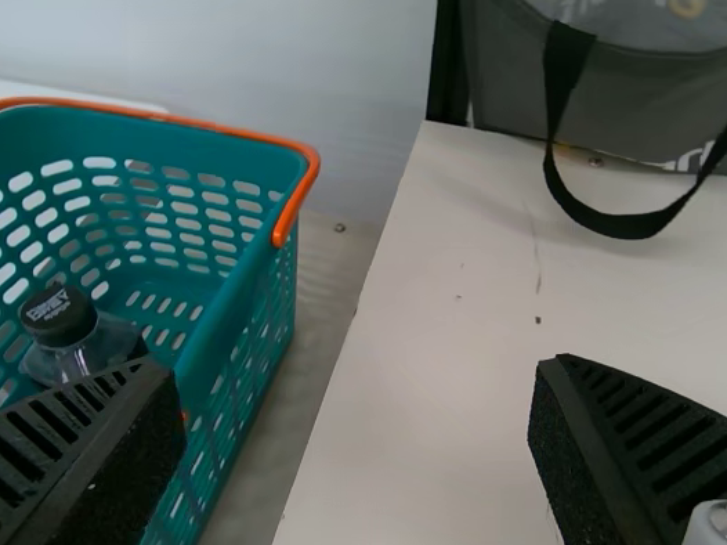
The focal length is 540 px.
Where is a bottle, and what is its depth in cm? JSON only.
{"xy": [80, 339], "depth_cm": 34.5}
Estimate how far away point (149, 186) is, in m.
0.49
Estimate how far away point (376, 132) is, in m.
0.75
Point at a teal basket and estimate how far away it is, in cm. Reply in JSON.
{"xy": [163, 215], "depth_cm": 50.8}
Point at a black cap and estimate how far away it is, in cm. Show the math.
Location: (58, 314)
Edge pixels: (42, 290), (76, 342)
Span in the image = √((76 - 42)² + (342 - 290)²) = 62 px
Physical span ≈ 4.1 cm
Depth = focal length × physical span / span in the image = 540 × 4.1 / 62 = 35.7 cm
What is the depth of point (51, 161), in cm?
45.3
